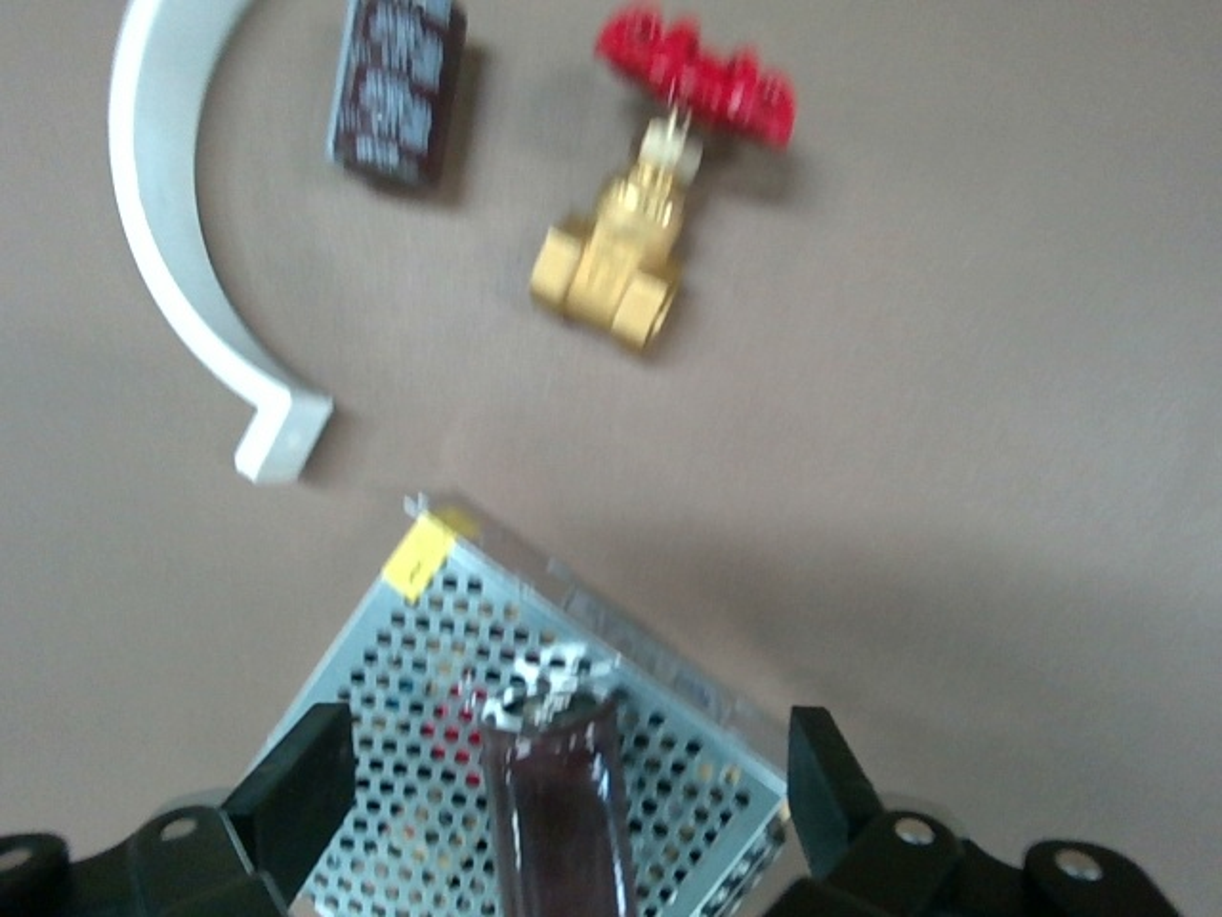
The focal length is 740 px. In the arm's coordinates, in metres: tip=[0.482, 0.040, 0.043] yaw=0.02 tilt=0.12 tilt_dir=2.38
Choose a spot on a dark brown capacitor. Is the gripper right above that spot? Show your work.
Dark brown capacitor: at (558, 812)
Where the gripper would land: (570, 746)
Gap right in the image ≈ -0.001 m
Gap up in the image ≈ -0.011 m
Image right, in the arm's axes = (cos(yaw), sin(yaw)) = (cos(0.02), sin(0.02)) = (1.000, 0.020)
Image up, in the arm's axes = (-sin(yaw), cos(yaw)) = (-0.020, 1.000)
Move = gap right * image right + gap up * image up = -0.001 * (1.000, 0.020) + (-0.011) * (-0.020, 1.000) = (-0.001, -0.011) m
Target = tip + move = (0.482, 0.040) + (-0.001, -0.011) = (0.481, 0.029) m
Distance to move = sqrt((-0.001)^2 + (-0.011)^2) = 0.011 m
Lined up (within 0.02 m)? 0.011 < 0.02, so yes
